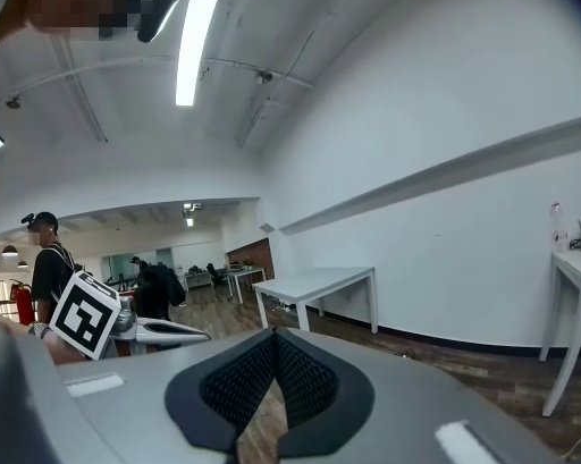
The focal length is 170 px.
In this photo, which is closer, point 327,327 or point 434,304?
point 434,304

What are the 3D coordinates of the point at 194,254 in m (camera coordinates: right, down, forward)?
(-3.402, 0.778, 5.497)

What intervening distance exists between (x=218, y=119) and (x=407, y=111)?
2.601 metres

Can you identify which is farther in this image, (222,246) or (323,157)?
(222,246)

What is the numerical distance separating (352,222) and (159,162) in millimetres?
3014

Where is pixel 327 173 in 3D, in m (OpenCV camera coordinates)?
(0.426, -0.681, 1.914)

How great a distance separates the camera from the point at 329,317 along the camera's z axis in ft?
7.628

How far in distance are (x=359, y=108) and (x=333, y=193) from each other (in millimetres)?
918

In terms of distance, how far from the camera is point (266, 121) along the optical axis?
8.121 ft

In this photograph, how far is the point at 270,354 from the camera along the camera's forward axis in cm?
8.9

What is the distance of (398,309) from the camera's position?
145.9 cm

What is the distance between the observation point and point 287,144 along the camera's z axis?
2483 mm

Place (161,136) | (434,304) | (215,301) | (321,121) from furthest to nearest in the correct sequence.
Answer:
(215,301), (161,136), (321,121), (434,304)

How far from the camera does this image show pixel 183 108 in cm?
191.5

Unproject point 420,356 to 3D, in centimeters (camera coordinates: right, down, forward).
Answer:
(111.8, 102.4, 103.8)

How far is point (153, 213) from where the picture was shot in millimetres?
4956

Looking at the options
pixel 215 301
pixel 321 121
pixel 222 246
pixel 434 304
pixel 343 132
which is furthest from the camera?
pixel 222 246

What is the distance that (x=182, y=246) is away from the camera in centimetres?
534.9

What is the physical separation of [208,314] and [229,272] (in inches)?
44.52

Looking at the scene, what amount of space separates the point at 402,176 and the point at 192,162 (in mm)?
2944

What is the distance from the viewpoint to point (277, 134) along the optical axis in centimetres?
267.4

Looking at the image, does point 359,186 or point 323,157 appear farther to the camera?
point 323,157

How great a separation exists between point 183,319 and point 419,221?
4311 mm
